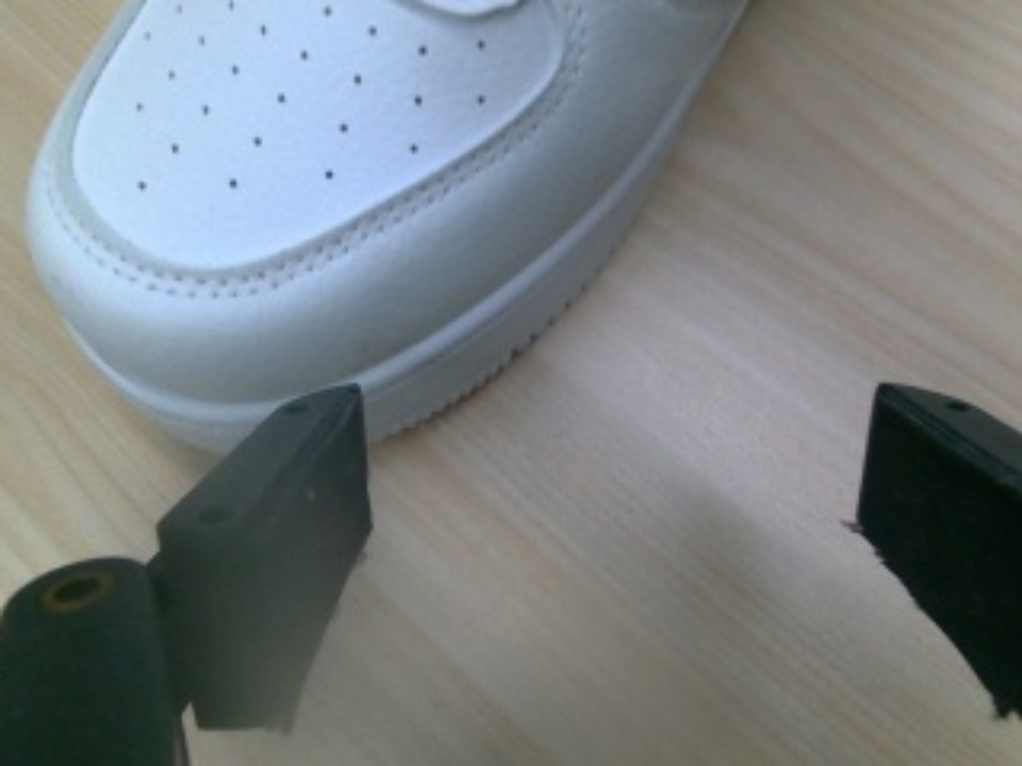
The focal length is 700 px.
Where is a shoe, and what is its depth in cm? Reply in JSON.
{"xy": [343, 173], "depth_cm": 10.6}
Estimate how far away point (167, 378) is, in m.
0.113
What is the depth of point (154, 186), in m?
0.107
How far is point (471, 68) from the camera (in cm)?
10.8
